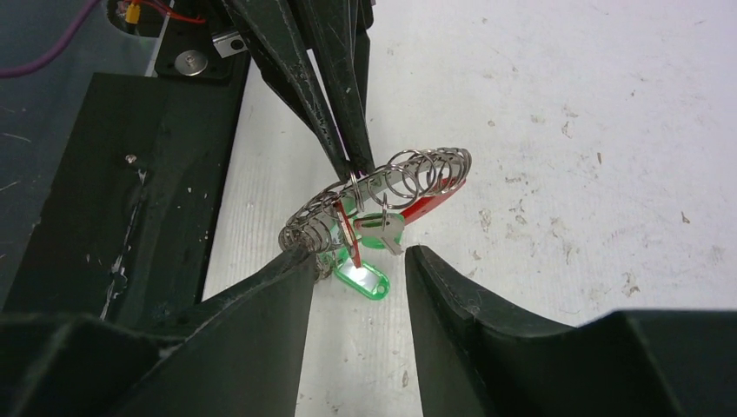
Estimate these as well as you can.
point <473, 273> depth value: 0.31 m
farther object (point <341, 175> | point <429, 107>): point <429, 107>
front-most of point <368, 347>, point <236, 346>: point <236, 346>
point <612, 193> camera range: 0.35 m
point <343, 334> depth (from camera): 0.28 m
